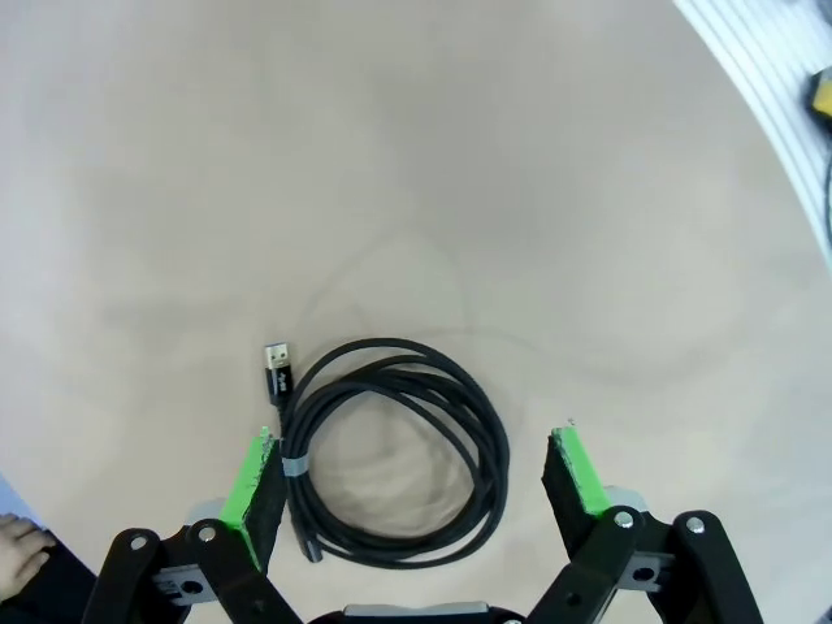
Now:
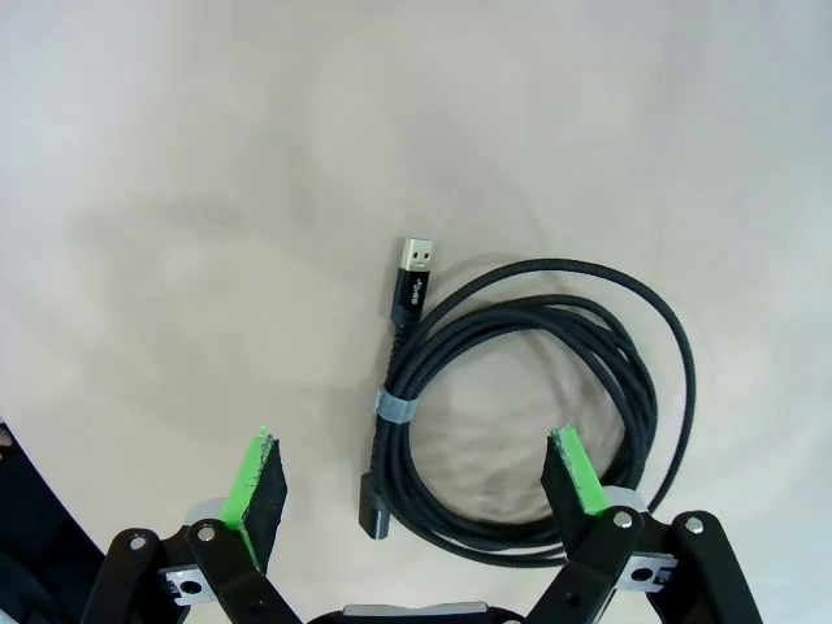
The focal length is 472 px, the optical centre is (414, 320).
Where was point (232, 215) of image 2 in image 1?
[155, 353]
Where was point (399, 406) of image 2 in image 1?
[291, 463]
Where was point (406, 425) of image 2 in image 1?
[303, 476]
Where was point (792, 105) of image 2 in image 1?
[589, 121]
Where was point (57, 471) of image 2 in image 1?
[90, 552]
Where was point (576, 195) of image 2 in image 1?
[384, 280]
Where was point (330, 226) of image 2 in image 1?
[218, 348]
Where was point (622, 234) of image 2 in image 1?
[432, 298]
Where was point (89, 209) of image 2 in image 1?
[65, 364]
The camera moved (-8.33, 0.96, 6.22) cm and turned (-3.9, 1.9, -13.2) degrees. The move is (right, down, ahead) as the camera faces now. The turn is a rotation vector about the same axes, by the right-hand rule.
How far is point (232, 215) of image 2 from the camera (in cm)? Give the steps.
Same point in image 1: (155, 353)
Lens distortion: too large to triangulate
Estimated depth ≈ 17.9 cm
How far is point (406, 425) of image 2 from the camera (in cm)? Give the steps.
Same point in image 1: (303, 476)
Lens distortion: too large to triangulate
Estimated depth ≈ 19.0 cm
